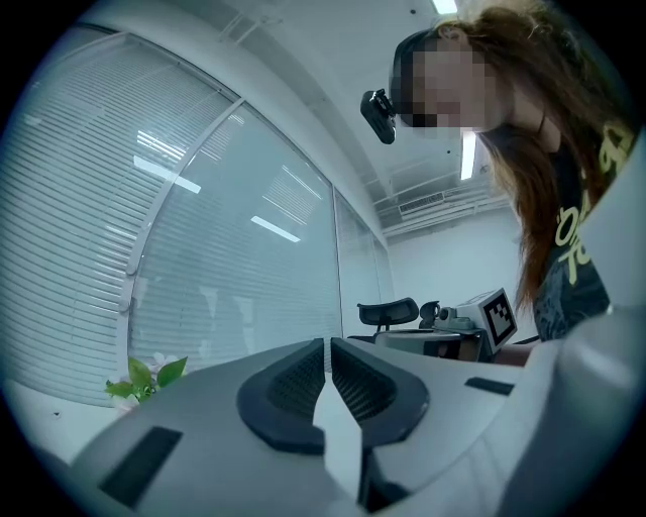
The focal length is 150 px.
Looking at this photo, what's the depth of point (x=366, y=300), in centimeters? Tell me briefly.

Point (x=366, y=300) sits 151 centimeters from the camera.

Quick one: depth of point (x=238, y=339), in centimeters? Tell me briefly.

The distance between the lens and point (x=238, y=339) is 48 centimeters.

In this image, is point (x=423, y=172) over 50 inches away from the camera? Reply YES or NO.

YES.

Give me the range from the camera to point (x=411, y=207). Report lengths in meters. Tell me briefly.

Point (x=411, y=207) lies at roughly 2.53 meters from the camera.

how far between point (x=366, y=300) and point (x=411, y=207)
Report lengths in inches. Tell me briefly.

Taking depth into account, point (x=366, y=300) and point (x=411, y=207) are 82 inches apart.

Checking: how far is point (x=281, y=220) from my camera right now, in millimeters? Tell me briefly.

Point (x=281, y=220) sits 780 millimeters from the camera.

